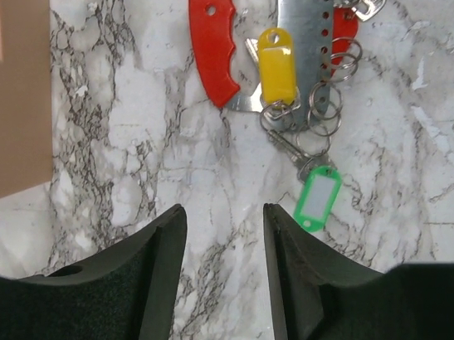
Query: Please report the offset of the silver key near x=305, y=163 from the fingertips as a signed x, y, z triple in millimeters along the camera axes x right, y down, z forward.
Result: (51, -24, 70)
